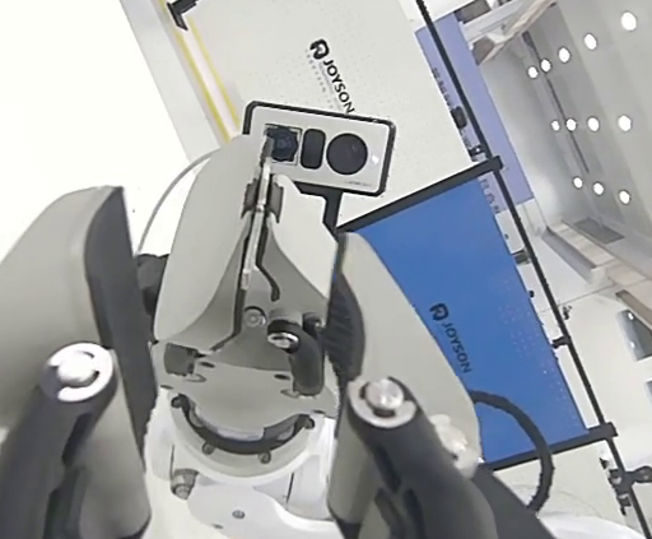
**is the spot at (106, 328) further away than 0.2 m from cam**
No

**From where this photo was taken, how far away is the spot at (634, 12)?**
6.40 m

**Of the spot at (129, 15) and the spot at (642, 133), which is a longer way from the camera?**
The spot at (642, 133)

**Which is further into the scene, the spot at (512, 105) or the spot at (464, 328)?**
The spot at (512, 105)

